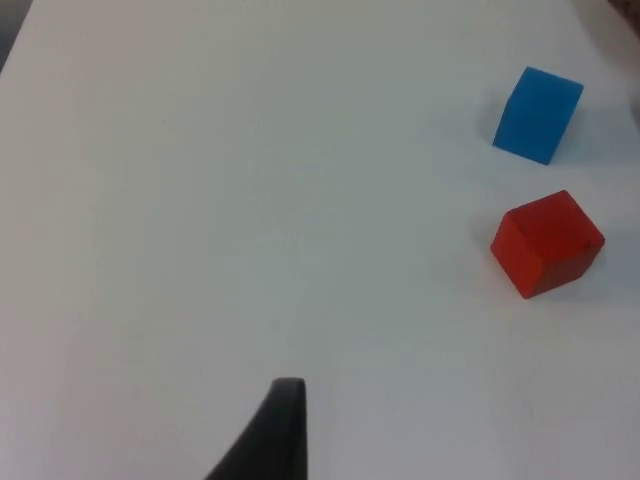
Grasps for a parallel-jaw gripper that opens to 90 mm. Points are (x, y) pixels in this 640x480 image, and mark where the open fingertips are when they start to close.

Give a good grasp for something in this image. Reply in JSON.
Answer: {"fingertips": [[504, 210], [578, 297]]}

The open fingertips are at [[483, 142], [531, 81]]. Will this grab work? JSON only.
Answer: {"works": true}

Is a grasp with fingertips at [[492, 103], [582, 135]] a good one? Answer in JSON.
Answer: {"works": true}

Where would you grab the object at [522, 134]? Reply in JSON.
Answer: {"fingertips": [[495, 106], [577, 136]]}

